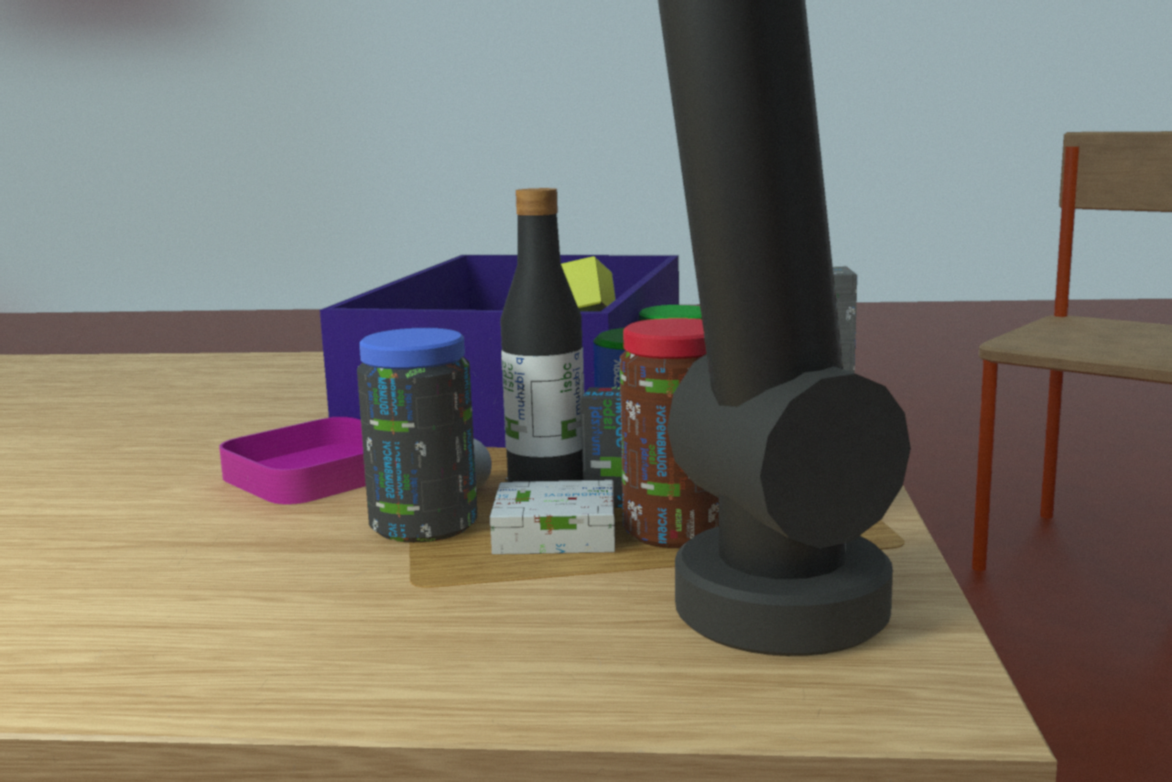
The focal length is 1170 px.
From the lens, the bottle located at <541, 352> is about 84 cm away.
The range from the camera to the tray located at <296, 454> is 101 cm.
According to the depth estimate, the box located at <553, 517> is 77 cm from the camera.
